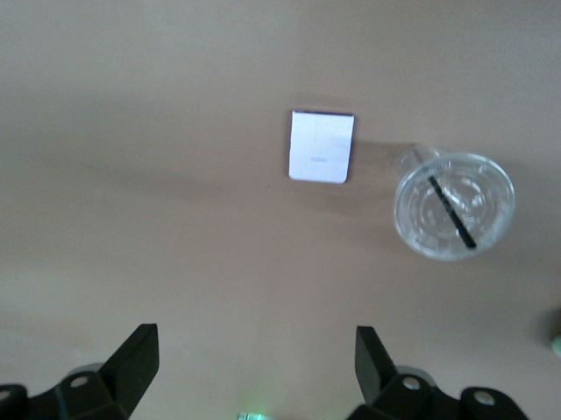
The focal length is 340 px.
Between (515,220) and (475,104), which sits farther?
(515,220)

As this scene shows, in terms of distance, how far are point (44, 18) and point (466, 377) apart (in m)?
0.795

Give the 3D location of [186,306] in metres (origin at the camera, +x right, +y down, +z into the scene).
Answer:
(-0.163, 0.162, 0.574)

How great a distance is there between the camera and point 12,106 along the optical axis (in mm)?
480

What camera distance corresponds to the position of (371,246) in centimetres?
47.7

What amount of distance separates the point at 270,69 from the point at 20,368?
79.7cm

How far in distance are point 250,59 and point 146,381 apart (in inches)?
14.62

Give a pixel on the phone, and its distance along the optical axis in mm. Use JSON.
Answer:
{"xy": [322, 147], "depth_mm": 425}

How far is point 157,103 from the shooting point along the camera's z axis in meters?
0.446

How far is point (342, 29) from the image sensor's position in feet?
1.248

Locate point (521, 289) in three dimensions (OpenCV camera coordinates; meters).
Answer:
(0.332, 0.108, 0.466)

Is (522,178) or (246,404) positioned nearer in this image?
(522,178)

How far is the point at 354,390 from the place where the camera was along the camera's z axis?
58.7cm

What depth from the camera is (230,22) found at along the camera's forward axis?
395mm

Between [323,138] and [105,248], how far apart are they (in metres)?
0.395

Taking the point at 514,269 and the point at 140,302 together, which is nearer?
the point at 514,269

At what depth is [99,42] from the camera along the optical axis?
0.427 meters

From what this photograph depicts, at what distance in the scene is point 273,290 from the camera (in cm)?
53.1
